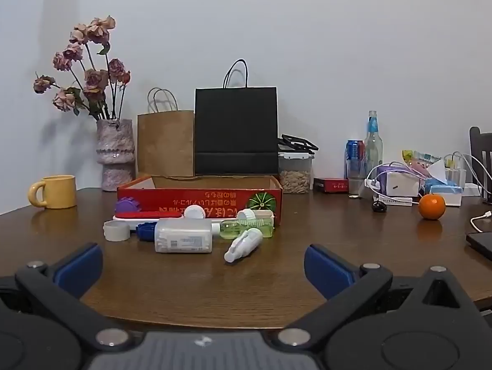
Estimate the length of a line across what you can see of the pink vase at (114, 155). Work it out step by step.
Actual size: about 12.7 cm
Endpoints: (97, 155), (135, 155)
Size in the image = 135 - 97 = 38 px
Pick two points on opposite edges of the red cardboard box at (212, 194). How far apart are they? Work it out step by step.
Actual size: about 33.7 cm
Endpoints: (121, 185), (281, 201)
Size in the image = sqrt((281 - 121)^2 + (201 - 185)^2) = 161 px
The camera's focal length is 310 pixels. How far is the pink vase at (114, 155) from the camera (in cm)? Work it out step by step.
Depth = focal length * actual size / size in the image = 310 * 12.7 / 38 = 103.6 cm
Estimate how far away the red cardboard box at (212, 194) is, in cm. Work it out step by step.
Depth = focal length * actual size / size in the image = 310 * 33.7 / 161 = 64.9 cm
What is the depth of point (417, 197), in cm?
68.1
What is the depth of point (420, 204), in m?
0.558
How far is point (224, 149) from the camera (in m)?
0.940
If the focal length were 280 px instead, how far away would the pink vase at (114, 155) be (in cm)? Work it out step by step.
Depth = focal length * actual size / size in the image = 280 * 12.7 / 38 = 93.6 cm
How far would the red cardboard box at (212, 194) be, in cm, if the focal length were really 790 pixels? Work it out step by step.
Depth = focal length * actual size / size in the image = 790 * 33.7 / 161 = 165.4 cm
